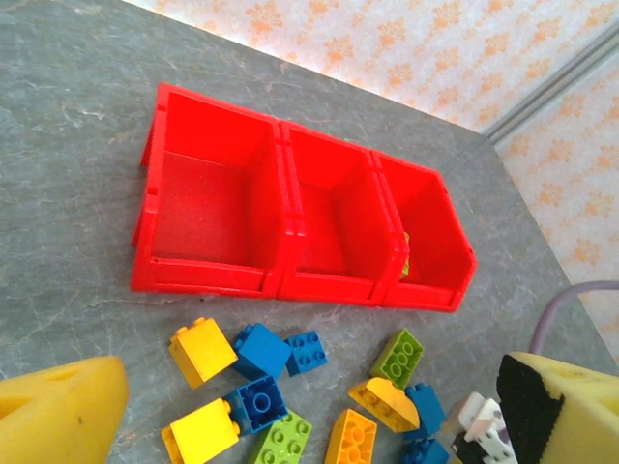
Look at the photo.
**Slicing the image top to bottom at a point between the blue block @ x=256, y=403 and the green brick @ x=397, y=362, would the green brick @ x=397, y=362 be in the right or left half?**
right

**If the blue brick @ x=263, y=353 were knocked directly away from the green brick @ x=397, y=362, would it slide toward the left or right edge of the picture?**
left

